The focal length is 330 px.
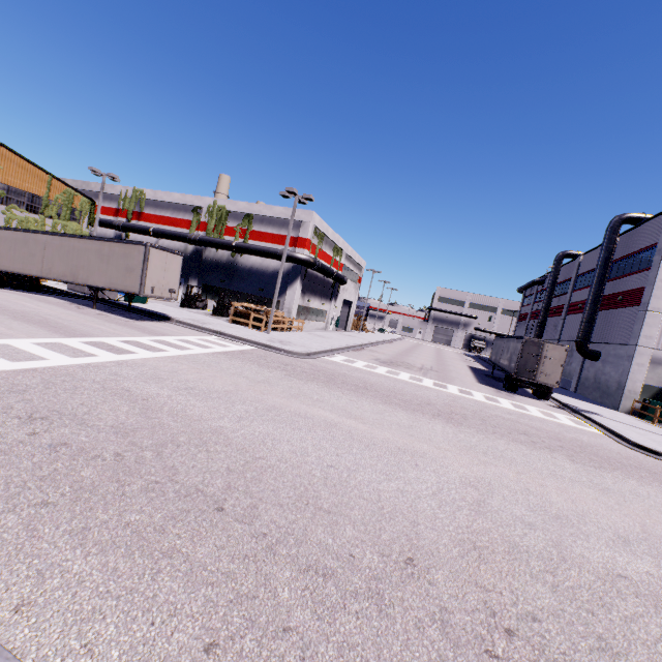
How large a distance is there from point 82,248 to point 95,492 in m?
19.5

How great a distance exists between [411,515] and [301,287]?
27.0 m

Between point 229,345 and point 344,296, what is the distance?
30.4 m

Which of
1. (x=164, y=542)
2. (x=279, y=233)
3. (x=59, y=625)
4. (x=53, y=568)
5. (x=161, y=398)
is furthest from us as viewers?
(x=279, y=233)

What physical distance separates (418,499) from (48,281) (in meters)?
33.3

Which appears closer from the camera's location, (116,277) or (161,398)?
(161,398)

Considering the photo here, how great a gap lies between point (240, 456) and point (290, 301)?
25.0m

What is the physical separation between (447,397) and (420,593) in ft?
42.9

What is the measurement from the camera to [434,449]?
8609mm

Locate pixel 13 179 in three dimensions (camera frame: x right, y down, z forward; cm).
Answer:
(-2254, -1077, 2353)

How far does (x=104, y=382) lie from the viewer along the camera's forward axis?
26.8ft

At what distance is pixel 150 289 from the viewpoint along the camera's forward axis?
18.0 meters

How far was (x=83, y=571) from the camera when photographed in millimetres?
3180

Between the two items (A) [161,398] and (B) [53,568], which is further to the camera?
(A) [161,398]

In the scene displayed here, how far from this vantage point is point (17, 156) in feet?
76.8

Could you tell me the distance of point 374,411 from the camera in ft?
35.9

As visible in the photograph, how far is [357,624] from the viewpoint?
3.27 meters

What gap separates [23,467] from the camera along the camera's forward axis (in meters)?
4.45

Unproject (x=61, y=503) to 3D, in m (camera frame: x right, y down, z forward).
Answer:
(-3.23, 2.07, 3.97)

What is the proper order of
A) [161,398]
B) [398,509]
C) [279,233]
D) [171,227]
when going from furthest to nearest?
[171,227] > [279,233] > [161,398] > [398,509]

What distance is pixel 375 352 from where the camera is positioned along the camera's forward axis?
30.3 metres

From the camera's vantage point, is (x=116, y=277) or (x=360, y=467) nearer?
(x=360, y=467)

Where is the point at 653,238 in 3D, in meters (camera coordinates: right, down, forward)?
(24.28, -6.97, 24.94)
